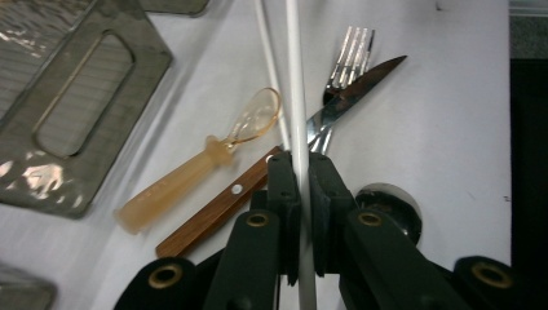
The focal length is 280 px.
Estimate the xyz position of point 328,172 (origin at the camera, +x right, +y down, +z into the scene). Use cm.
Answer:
(1.8, 0.6, 9.2)

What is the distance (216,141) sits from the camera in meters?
0.186

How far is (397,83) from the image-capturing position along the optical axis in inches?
7.54

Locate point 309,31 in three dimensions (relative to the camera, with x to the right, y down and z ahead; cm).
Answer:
(2.9, -10.0, 22.5)

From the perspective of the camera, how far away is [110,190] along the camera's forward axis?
198 millimetres

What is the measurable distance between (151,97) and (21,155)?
0.322ft

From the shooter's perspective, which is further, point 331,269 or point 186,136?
point 186,136

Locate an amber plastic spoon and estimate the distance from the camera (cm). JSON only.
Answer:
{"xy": [213, 155], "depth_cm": 18.5}

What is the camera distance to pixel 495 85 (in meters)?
0.178

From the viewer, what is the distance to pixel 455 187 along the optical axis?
15.7cm

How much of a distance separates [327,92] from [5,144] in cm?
18.3

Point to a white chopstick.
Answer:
[294, 78]

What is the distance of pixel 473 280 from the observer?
53 millimetres

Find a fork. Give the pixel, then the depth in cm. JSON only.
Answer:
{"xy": [352, 49], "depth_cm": 20.9}

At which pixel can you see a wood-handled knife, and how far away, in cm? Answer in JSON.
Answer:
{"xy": [349, 97], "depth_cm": 18.6}

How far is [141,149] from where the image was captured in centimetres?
20.8

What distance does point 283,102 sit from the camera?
202 millimetres

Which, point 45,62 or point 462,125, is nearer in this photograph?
point 45,62

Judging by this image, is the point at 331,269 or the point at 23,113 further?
the point at 23,113

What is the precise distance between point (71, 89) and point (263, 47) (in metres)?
0.136

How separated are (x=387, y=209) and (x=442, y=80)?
0.100 metres
